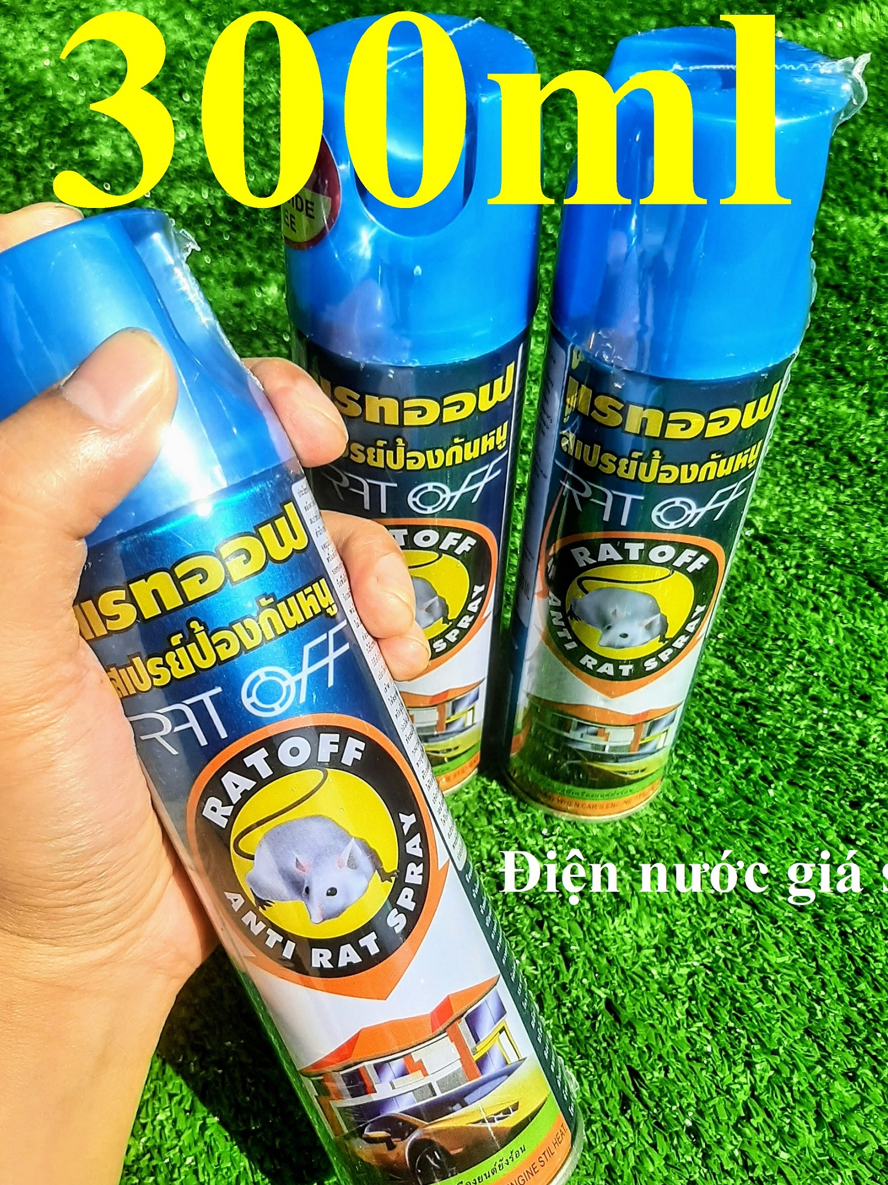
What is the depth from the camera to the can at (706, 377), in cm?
28.0
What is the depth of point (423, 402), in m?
0.255
